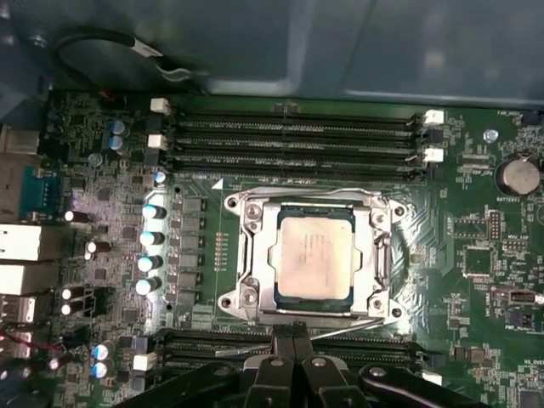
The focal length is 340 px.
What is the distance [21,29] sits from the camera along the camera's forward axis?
13.7 centimetres

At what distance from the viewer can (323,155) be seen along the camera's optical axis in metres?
0.190

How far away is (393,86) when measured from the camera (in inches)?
7.04

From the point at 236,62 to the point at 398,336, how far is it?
168 mm

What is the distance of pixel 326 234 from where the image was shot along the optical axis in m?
0.181

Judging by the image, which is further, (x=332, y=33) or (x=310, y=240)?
(x=310, y=240)

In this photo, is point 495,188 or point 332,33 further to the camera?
point 495,188

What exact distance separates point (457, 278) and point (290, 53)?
0.149 metres

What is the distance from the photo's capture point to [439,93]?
184 millimetres

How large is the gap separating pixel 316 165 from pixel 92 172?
0.425 ft

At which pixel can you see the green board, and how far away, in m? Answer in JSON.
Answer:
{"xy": [476, 246], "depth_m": 0.187}

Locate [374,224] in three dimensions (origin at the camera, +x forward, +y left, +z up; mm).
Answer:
(183, -56, -9)

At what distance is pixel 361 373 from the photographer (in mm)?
106

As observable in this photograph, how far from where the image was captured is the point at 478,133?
0.193 m

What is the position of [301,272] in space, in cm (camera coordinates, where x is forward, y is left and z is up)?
(18.0, -1.7, -3.5)

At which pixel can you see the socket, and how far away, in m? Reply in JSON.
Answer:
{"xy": [247, 256], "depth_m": 0.184}

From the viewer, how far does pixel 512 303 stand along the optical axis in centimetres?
17.2

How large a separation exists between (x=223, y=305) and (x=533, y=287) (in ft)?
0.565
